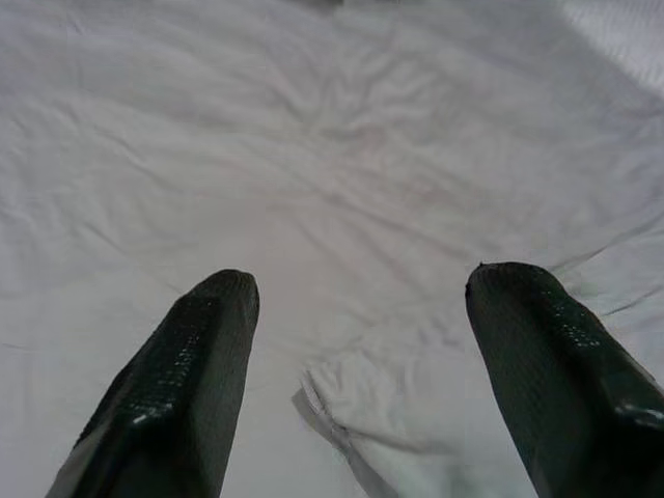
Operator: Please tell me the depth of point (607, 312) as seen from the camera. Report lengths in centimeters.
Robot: about 31.0 centimeters
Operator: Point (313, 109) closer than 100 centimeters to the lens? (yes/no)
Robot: yes
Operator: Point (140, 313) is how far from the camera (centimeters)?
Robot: about 34.1 centimeters
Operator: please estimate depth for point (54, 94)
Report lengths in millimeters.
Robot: about 536 millimeters
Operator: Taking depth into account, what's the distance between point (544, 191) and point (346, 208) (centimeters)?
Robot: about 21.9 centimeters
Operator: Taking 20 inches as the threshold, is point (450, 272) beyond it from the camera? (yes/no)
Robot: no
